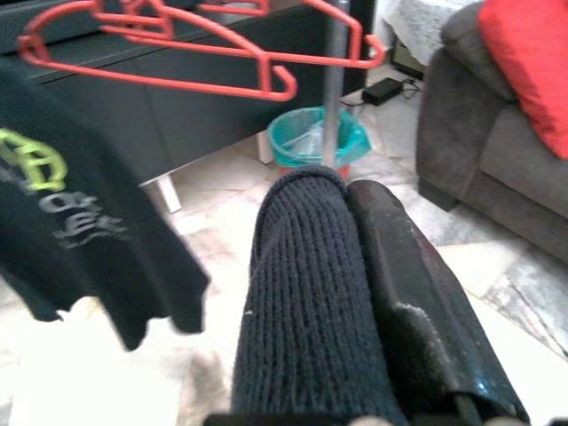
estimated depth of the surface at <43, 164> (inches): 13.9
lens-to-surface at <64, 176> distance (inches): 14.5
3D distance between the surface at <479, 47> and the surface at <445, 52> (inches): 4.0
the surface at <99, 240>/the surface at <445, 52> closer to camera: surface at <99, 240>
